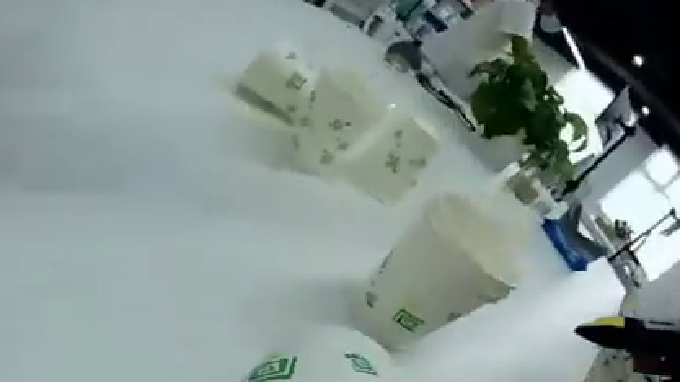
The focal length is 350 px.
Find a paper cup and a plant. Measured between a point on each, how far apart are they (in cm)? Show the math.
Paper cup: at (452, 265), depth ~ 17.7 cm
Plant: at (517, 102), depth ~ 75.4 cm
Difference in the image plane ~ 45.3 cm
Depth difference = 75.4 - 17.7 = 57.7 cm
Total distance = sqrt(difference in the image plane**2 + depth difference**2) = sqrt(45.3**2 + 57.7**2) = 73.4 cm
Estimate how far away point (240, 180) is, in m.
0.24
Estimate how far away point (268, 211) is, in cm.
23.7
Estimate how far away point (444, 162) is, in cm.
60.9
